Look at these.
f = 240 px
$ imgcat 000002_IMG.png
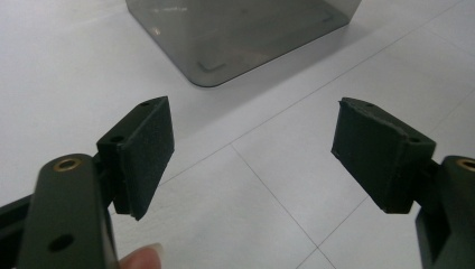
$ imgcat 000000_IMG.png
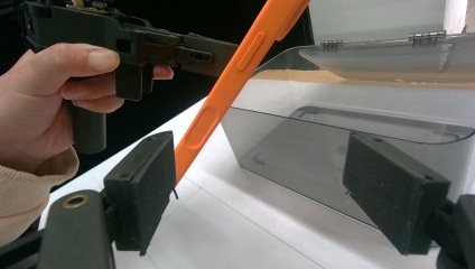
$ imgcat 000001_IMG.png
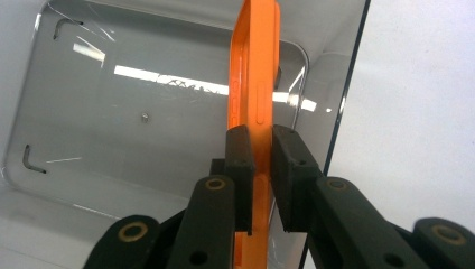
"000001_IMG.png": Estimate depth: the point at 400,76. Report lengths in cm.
about 17.5 centimetres

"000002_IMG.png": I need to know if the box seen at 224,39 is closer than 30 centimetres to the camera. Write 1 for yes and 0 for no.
1

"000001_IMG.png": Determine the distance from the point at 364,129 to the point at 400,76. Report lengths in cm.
about 4.6 centimetres

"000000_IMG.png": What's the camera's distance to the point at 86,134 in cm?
about 16.7 centimetres

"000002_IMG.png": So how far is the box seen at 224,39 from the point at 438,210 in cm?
about 16.0 centimetres

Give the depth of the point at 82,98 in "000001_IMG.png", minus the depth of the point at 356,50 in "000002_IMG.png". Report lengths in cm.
-7.0 centimetres

